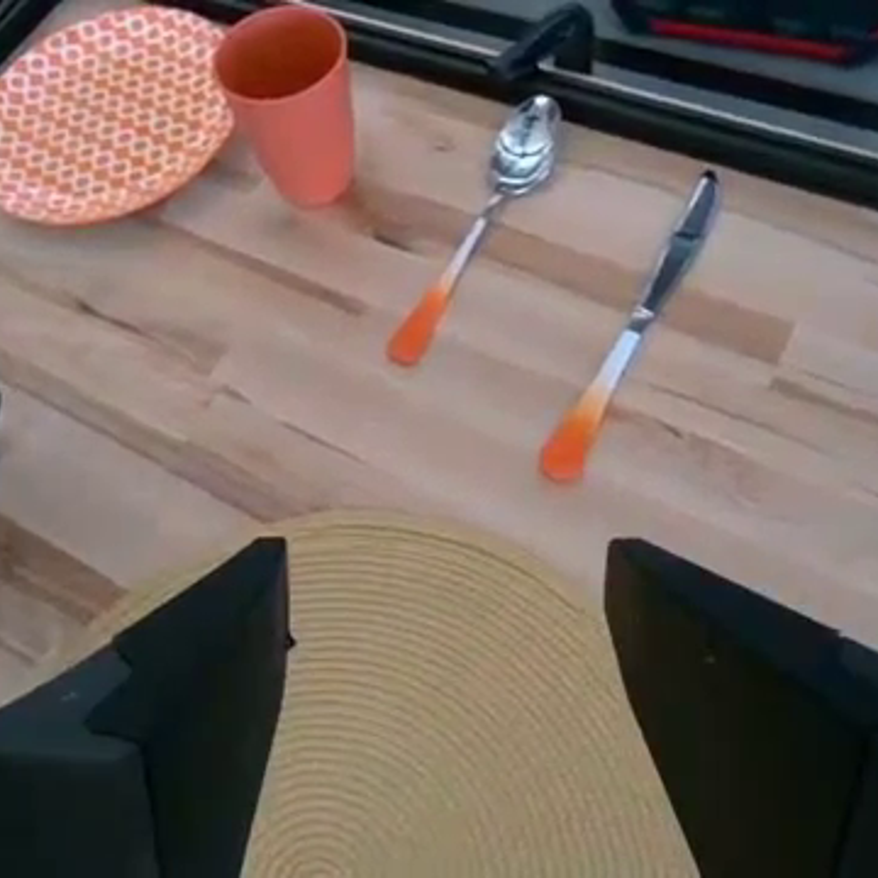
- Give the horizontal offset in the image from the fingertips to the placemat at column 462, row 767. (in meters) Answer in JSON. Positive means right.
- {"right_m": 0.026}
- Say whether the arm needs to shift left or right to align with the knife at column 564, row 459. Answer in JSON.
- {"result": "right"}
- Point the gripper at the placemat at column 462, row 767: going by the camera picture, up or down? Answer in JSON.
- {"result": "down"}
